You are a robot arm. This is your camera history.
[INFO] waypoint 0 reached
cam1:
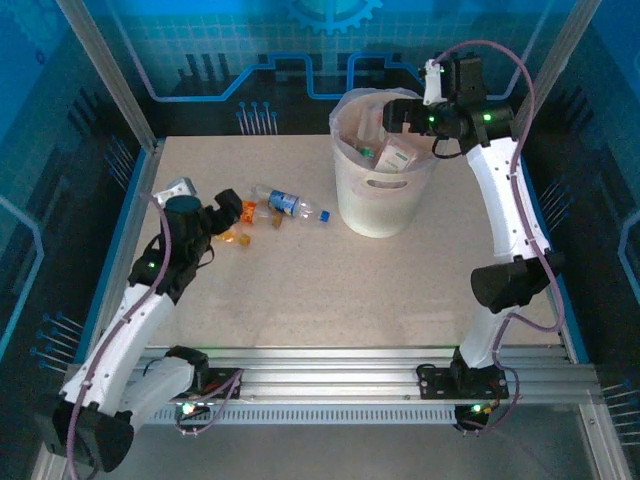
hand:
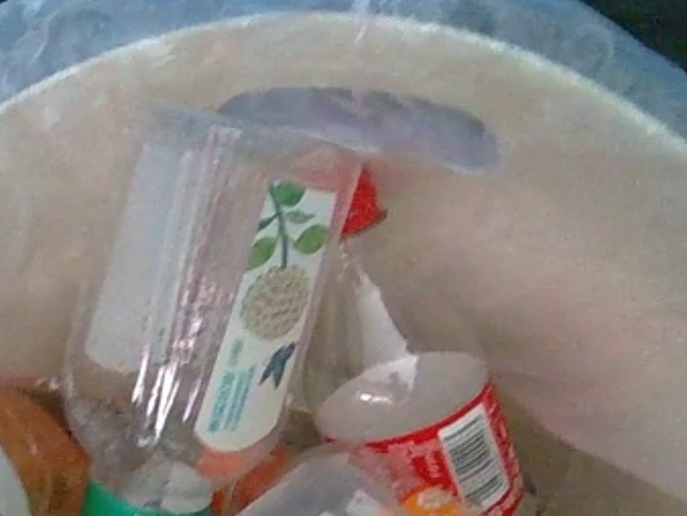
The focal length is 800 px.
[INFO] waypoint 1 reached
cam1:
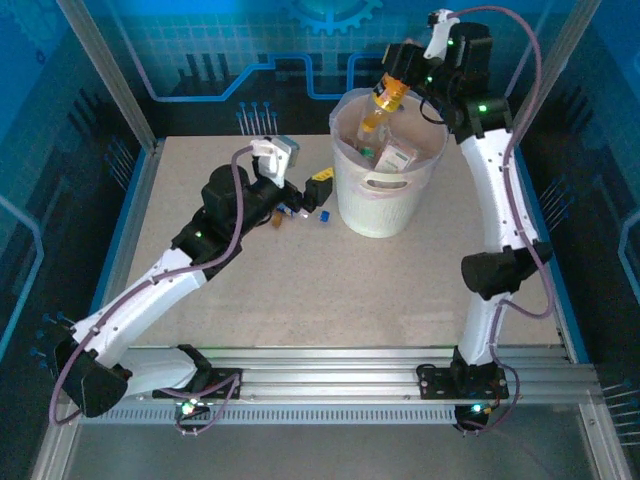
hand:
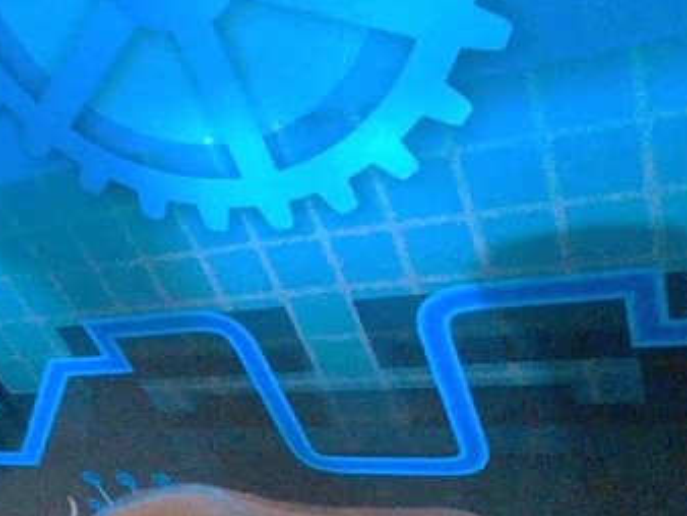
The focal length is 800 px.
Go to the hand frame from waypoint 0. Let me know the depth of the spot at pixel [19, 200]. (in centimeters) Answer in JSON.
{"result_cm": 23.7}
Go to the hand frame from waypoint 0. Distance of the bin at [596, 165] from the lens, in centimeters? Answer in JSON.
{"result_cm": 20.9}
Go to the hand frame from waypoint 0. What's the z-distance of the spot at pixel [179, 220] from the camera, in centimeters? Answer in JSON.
{"result_cm": 20.7}
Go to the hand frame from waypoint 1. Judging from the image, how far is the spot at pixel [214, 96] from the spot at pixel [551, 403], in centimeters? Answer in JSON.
{"result_cm": 24.1}
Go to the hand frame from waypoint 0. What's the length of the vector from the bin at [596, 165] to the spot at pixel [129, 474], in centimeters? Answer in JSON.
{"result_cm": 15.1}
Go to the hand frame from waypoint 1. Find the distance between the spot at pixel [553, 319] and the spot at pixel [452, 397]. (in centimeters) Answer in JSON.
{"result_cm": 8.2}
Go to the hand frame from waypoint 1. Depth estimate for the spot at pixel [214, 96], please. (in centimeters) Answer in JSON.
{"result_cm": 37.1}
